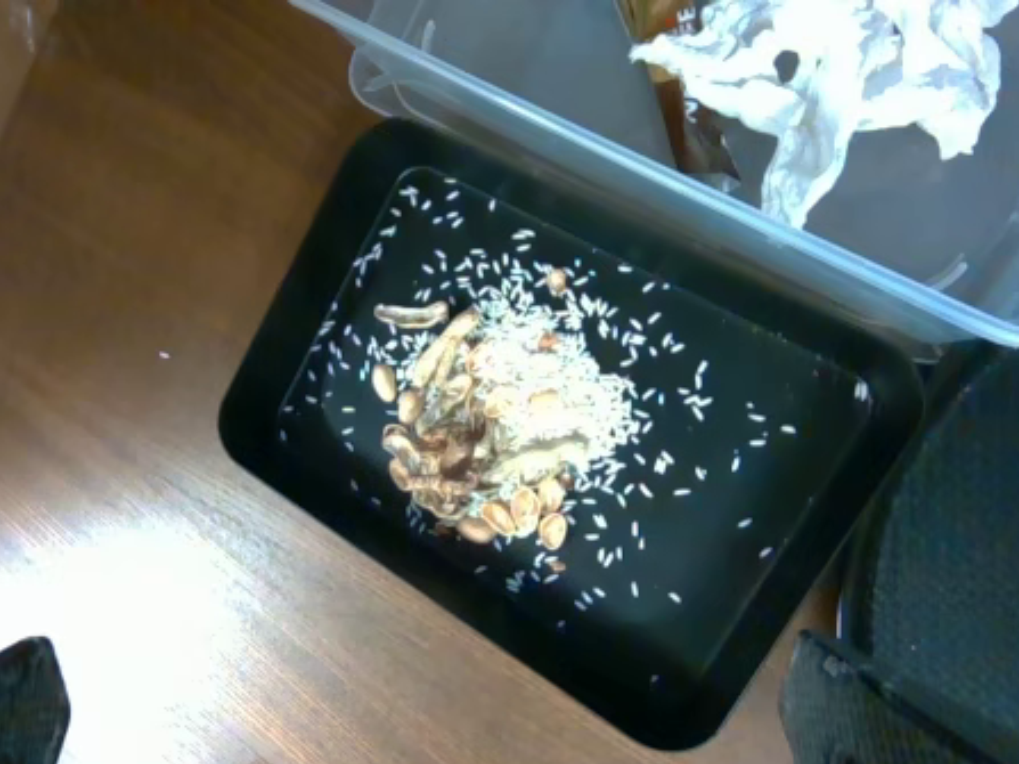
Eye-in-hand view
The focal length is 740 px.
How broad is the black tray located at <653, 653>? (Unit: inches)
11.0

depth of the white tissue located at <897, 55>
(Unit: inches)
11.0

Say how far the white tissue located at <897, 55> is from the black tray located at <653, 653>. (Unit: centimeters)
26.6

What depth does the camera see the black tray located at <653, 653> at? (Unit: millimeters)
341

